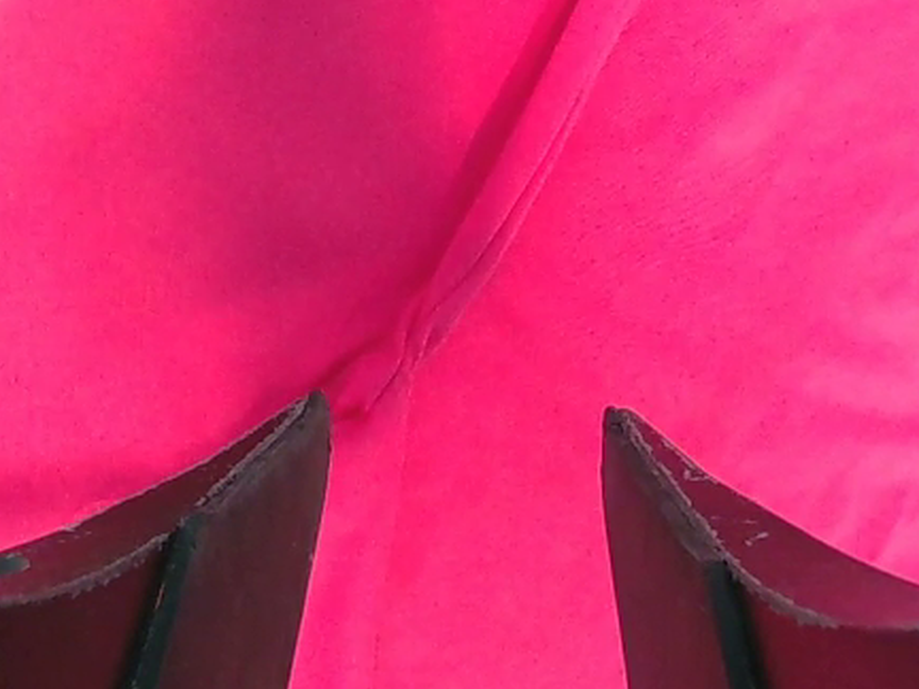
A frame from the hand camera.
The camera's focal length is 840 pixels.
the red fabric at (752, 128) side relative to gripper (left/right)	Right
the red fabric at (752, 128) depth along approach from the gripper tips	9.6 centimeters
